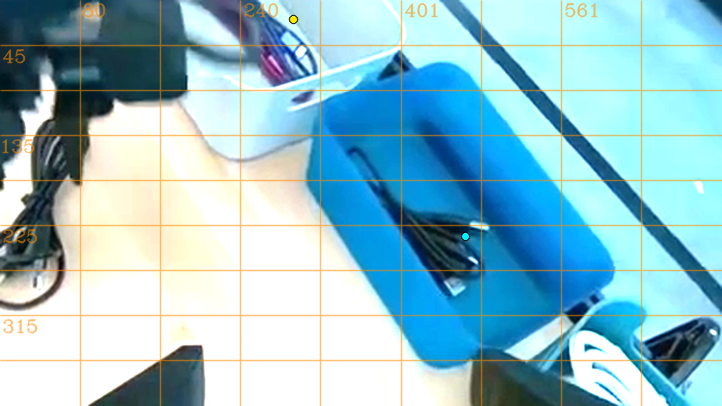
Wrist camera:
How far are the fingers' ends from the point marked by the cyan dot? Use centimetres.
Roughly 33.4cm
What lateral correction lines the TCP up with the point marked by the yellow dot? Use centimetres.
Left by 0.6cm
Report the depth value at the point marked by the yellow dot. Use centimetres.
Roughly 48.1cm
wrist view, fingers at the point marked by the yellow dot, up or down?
Up
